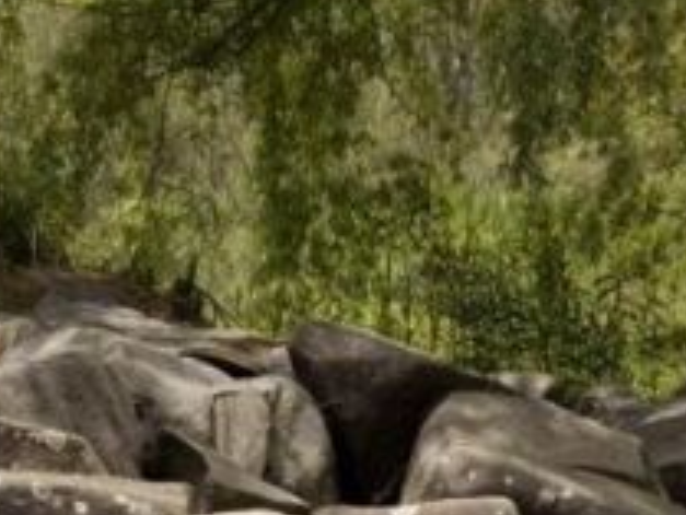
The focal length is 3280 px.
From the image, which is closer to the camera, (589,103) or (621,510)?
(621,510)

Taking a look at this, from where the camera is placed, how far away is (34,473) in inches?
471

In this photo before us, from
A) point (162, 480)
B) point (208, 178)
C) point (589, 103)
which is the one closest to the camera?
point (162, 480)

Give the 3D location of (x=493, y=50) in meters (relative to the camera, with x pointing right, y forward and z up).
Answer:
(0.89, 19.43, 1.22)

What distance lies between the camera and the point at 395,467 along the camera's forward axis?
1647 centimetres

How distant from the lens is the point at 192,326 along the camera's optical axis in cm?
1926

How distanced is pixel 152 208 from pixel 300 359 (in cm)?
449

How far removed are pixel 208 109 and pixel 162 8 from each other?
79 cm

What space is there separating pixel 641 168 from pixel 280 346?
539 centimetres

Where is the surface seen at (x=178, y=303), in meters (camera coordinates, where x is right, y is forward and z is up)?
(-1.01, 20.20, -0.28)

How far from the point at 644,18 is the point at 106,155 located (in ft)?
12.2

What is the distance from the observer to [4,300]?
18.7 m

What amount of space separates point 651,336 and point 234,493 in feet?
29.9

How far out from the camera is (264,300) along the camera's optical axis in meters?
22.2

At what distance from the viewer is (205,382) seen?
16.0 m

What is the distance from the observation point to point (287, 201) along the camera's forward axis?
21377mm

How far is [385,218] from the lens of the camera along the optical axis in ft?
71.2

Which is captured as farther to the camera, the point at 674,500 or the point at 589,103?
the point at 589,103

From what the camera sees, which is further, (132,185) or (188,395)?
(132,185)

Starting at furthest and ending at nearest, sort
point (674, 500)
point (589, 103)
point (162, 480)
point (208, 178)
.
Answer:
point (208, 178), point (589, 103), point (674, 500), point (162, 480)

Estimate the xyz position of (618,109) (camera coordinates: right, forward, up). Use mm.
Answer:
(1806, 21595, 967)

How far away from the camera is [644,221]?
22.2 metres

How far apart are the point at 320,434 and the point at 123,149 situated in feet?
18.4
